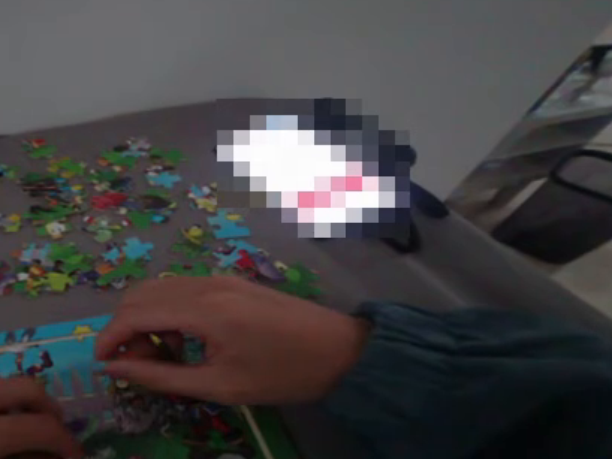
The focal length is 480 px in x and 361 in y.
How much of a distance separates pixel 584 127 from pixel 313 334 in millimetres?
1473

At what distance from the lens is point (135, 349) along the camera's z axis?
229 mm

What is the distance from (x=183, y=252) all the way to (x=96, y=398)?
151mm

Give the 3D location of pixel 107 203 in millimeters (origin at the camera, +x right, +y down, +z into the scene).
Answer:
(-154, -30, 371)

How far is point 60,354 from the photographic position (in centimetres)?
26.1

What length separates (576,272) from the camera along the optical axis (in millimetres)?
1537

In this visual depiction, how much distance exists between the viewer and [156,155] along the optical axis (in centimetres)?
43.4

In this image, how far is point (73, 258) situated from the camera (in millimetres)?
319

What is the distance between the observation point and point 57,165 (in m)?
0.39

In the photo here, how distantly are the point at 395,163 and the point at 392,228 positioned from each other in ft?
0.20

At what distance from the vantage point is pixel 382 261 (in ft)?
1.28

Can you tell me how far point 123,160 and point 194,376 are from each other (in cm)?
29.2

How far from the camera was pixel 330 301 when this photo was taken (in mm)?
353

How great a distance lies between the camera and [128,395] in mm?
253

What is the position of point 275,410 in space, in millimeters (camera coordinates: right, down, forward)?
(-15, 134, 279)

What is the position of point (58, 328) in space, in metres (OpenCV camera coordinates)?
(-0.149, 0.085, 0.273)

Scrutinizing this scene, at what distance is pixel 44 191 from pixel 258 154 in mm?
191
